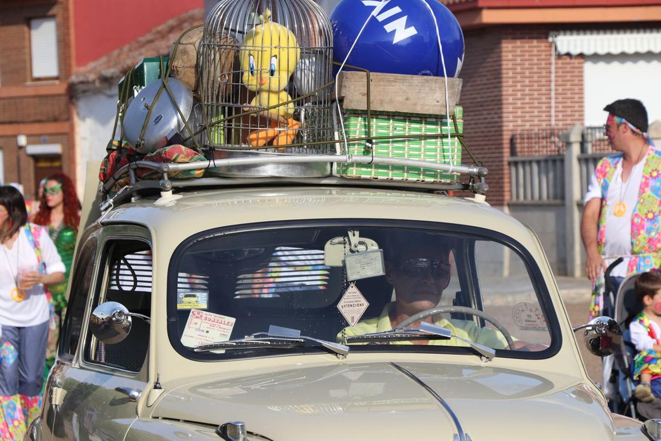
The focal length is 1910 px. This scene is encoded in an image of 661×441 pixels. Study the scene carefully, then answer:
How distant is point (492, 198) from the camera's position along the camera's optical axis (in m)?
40.5

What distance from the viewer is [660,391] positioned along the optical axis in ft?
38.4

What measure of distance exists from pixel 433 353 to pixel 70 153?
1912 inches

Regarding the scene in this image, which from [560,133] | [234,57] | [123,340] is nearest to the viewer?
[123,340]

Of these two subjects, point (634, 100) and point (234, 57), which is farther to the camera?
point (634, 100)

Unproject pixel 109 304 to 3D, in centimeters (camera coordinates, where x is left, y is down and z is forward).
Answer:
(77, 29, 666)

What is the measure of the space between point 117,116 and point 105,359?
303cm

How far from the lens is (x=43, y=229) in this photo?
15.1 m

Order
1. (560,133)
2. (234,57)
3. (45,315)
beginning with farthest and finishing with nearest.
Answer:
(560,133) > (45,315) > (234,57)

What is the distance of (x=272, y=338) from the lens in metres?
6.79

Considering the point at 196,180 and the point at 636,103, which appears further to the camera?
the point at 636,103

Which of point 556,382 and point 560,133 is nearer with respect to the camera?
point 556,382

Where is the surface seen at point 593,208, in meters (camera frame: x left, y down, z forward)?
(-1.80, -0.08, 13.08)

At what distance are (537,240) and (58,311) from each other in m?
9.76

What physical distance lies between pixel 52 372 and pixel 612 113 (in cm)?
542

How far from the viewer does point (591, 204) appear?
42.9 ft

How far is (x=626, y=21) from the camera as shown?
4050cm

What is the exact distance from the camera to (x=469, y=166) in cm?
873

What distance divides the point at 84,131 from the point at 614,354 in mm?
43486

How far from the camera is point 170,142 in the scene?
880 cm

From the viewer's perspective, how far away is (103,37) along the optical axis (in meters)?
53.4

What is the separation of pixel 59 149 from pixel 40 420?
1840 inches

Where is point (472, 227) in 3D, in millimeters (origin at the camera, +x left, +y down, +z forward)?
(-569, 28, 7653)
